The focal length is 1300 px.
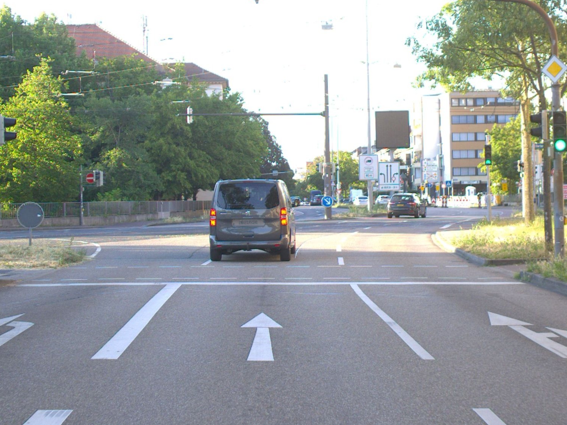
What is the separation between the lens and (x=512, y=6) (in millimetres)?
27238

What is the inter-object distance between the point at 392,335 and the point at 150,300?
5.48m

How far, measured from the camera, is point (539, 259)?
91.8 feet

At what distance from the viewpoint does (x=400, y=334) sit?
570 inches

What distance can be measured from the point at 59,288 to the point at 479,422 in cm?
1384

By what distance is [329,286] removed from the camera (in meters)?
21.8

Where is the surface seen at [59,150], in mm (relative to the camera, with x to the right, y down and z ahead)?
(-12964, -3588, 74890)

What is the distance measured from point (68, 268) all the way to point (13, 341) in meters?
14.0

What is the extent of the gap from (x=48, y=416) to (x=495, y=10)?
20.4 meters

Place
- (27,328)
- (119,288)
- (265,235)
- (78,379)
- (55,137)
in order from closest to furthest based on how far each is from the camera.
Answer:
(78,379) < (27,328) < (119,288) < (265,235) < (55,137)

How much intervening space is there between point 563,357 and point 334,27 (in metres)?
34.9

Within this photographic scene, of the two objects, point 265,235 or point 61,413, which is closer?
point 61,413

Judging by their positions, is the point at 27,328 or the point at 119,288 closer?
the point at 27,328

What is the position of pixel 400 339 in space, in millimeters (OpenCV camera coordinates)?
(1268, 1367, 14034)

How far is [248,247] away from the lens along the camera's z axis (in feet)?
94.3

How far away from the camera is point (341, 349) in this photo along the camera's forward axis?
13.3 meters

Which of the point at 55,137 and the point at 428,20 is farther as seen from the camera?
the point at 55,137

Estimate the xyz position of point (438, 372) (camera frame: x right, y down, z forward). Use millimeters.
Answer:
(1360, 1400, 11388)

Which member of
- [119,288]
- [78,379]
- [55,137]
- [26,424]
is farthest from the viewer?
[55,137]

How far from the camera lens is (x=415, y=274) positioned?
2542cm

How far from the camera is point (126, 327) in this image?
1514 centimetres

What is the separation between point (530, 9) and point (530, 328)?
42.7 ft

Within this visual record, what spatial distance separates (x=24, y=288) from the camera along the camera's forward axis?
21682mm
